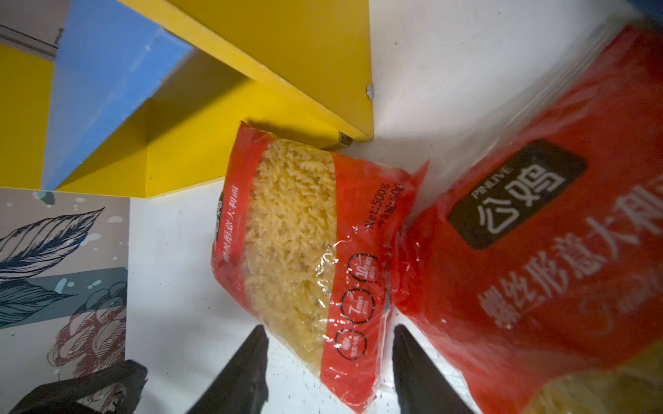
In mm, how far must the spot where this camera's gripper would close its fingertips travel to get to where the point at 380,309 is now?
64

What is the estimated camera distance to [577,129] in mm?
91

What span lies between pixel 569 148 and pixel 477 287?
63mm

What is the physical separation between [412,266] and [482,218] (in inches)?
1.69

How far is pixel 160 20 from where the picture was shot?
7.7 centimetres

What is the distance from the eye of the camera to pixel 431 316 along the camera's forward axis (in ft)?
0.387

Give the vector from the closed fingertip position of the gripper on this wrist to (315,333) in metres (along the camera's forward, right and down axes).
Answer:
(0.069, -0.009, 0.035)

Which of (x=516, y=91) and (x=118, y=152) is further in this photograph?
(x=118, y=152)

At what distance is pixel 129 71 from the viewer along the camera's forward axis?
0.344 ft

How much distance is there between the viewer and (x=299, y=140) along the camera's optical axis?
224 millimetres

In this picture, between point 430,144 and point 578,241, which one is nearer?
point 578,241

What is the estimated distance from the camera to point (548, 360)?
0.086 metres

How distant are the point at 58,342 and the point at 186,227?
1.402ft

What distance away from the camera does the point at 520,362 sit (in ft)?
0.303

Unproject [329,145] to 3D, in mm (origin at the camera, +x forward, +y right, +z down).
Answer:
(201, -1, -47)

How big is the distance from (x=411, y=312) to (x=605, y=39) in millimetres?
163

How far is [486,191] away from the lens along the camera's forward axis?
0.108 m

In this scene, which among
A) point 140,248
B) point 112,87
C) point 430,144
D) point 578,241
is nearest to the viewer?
point 578,241

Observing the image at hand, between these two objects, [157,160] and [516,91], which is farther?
[157,160]

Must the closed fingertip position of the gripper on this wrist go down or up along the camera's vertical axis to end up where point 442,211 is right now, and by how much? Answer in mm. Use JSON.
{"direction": "up", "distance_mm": 47}

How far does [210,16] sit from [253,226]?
0.487 ft

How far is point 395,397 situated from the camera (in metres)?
0.166

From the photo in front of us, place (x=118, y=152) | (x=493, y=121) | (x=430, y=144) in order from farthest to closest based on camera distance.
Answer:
1. (x=118, y=152)
2. (x=430, y=144)
3. (x=493, y=121)

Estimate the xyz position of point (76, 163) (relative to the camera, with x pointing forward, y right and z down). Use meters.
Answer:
(0.233, -0.254, -0.038)

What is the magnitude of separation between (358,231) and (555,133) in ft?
0.321

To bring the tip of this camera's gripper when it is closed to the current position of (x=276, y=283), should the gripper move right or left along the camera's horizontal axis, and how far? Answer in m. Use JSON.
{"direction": "left", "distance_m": 0.043}

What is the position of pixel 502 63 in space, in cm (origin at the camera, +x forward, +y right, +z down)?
(14.1, 10.5, -8.0)
